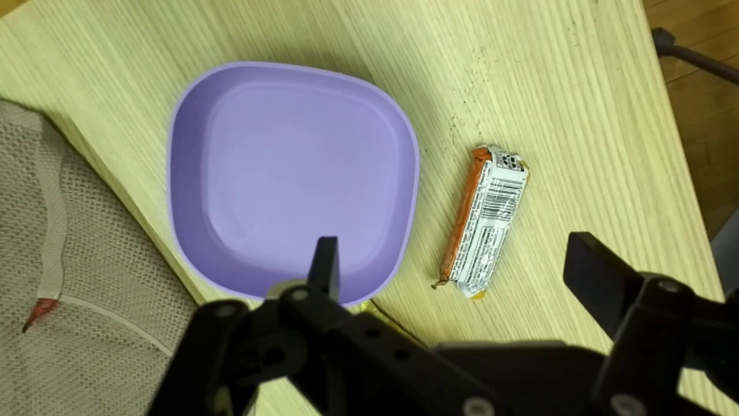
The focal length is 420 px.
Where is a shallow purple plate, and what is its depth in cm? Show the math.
Pixel: (293, 152)
Opposite edges: (167, 173), (416, 191)
Size in the image = √((416 - 167)² + (191 - 173)²) = 250 px
Real size ≈ 18.4 cm
Depth = focal length × real size / size in the image = 420 × 18.4 / 250 = 30.9 cm
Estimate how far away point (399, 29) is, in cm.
30.3
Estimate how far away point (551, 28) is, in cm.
30.0
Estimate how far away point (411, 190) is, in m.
0.311
